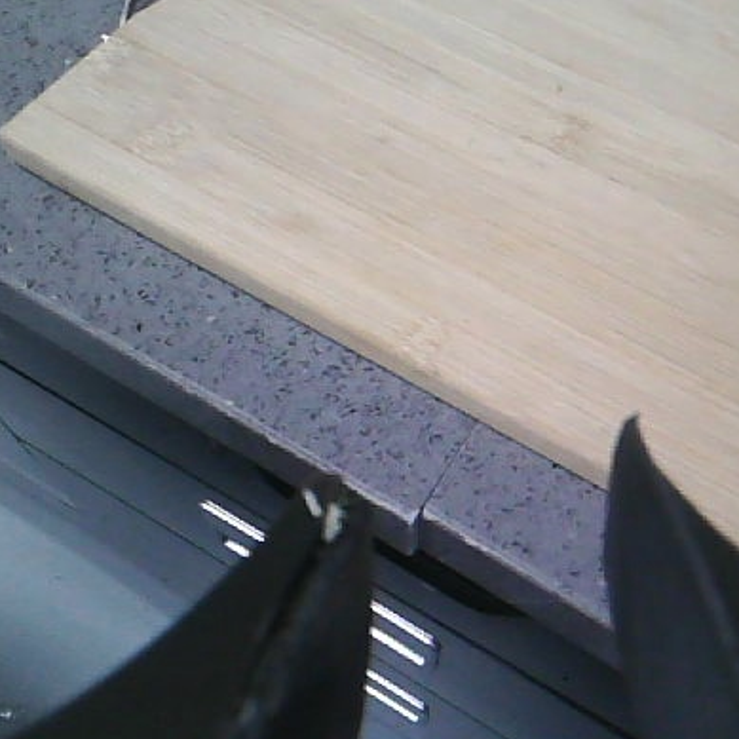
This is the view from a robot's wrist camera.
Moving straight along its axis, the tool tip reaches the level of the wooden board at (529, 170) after 10 inches.
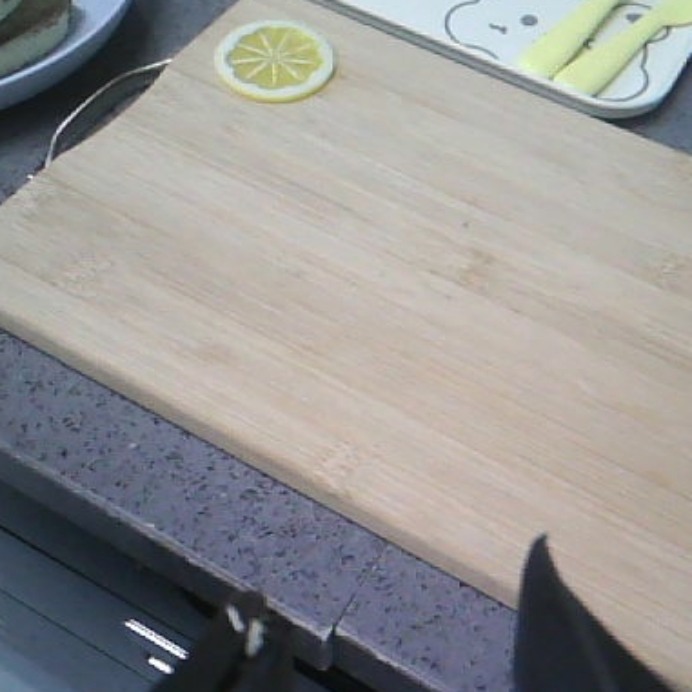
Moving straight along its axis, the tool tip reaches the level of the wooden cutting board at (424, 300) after 10 inches.
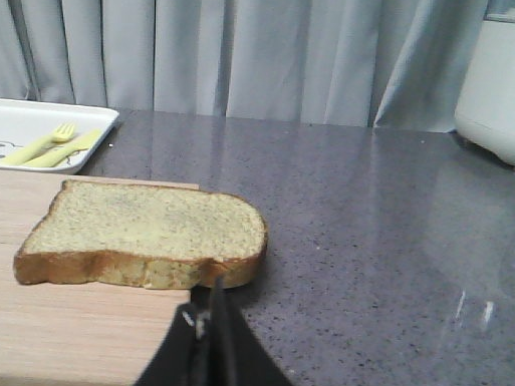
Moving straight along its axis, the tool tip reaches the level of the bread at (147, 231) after 7 inches.
